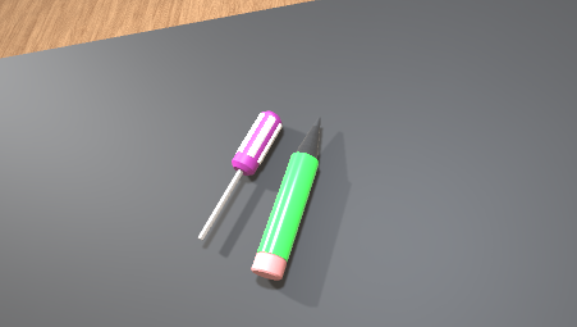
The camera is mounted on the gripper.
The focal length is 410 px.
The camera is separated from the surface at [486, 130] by 26 centimetres.
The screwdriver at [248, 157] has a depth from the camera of 28 centimetres.
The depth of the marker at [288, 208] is 25 centimetres.
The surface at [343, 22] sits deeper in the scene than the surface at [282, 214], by 10 centimetres.
